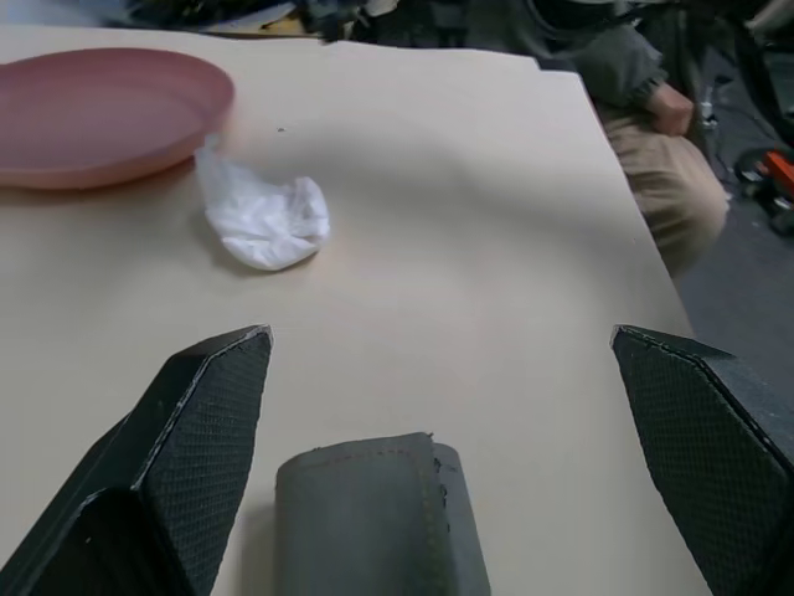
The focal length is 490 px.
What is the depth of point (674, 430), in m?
0.080
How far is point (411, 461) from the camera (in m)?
0.153
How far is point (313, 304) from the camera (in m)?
0.251
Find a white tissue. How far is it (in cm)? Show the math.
Pixel: (271, 226)
Edges: (202, 188), (324, 241)
Size in the image = √((324 - 202)² + (241 - 188)²) = 133 px
Actual size ≈ 7.8 cm
Depth = focal length × actual size / size in the image = 490 × 7.8 / 133 = 28.7 cm
